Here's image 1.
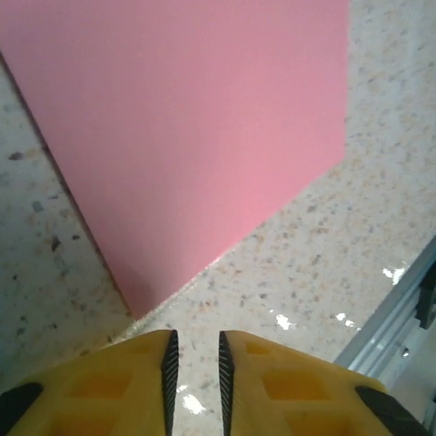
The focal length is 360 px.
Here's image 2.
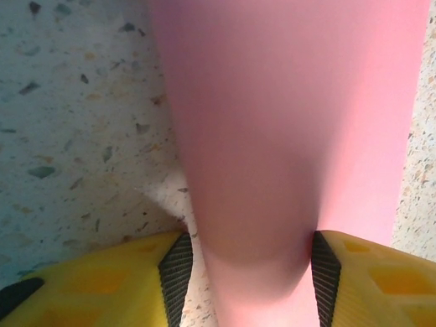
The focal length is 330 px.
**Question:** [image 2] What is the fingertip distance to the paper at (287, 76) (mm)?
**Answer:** Around 49 millimetres.

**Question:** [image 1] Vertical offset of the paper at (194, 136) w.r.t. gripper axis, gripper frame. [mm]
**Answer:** Up by 51 millimetres.

